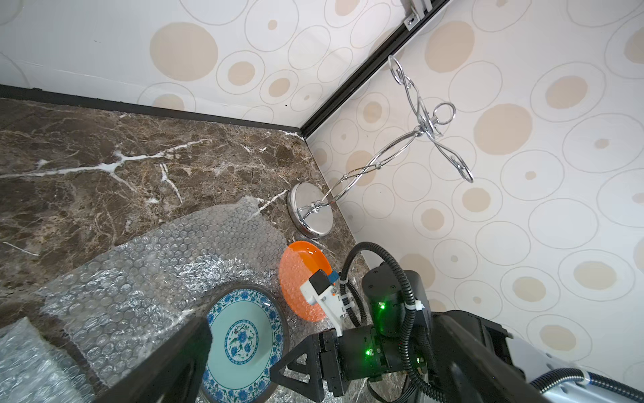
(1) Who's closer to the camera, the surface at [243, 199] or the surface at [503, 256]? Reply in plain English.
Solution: I'd say the surface at [243, 199].
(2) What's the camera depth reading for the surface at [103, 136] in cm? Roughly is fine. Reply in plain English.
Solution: 32 cm from the camera.
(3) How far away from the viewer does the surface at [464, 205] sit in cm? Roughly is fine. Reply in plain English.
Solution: Depth: 58 cm.
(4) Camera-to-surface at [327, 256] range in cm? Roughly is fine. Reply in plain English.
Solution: 56 cm, roughly.
